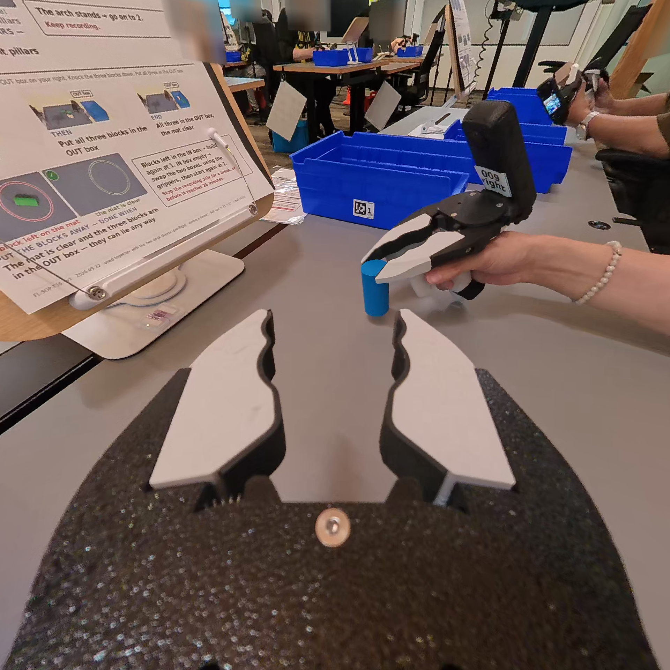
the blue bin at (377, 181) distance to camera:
0.46 meters
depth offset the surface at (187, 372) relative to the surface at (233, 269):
-0.34 meters
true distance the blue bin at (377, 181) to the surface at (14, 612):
0.58 meters
